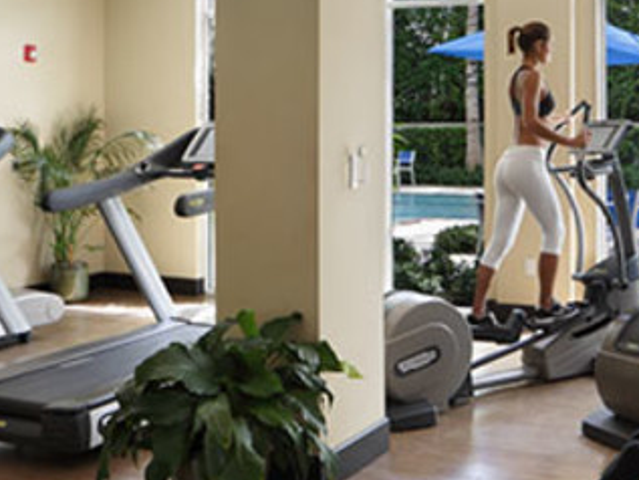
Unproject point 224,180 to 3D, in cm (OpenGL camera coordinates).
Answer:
(-34, 22, -392)

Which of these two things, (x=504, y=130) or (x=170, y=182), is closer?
(x=504, y=130)

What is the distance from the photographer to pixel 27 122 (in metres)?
8.36

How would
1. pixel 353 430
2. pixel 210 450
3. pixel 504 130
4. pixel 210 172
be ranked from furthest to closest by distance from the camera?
pixel 504 130
pixel 210 172
pixel 353 430
pixel 210 450

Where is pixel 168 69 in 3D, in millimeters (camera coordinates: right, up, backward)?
(-1178, 1370, -8591)

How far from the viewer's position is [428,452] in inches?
165

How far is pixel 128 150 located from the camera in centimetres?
873

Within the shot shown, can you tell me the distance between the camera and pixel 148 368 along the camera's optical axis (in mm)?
3305

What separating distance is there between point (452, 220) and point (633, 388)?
12.1 feet

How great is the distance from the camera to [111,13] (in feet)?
29.2

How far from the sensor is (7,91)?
8.21m

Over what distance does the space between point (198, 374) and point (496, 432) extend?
5.47 feet

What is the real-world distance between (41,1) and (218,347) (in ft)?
18.7

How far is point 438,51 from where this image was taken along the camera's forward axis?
7546 millimetres

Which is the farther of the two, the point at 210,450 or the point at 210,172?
the point at 210,172

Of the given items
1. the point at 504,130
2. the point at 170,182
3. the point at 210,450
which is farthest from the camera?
the point at 170,182

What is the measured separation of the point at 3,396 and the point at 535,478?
2.23 m

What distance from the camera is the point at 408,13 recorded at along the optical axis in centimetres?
772

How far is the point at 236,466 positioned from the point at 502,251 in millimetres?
2906

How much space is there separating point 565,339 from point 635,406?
1.35 m

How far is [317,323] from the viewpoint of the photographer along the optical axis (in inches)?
146

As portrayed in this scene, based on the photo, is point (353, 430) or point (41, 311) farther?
point (41, 311)

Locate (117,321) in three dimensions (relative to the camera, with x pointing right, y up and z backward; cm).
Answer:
(-136, -57, -747)
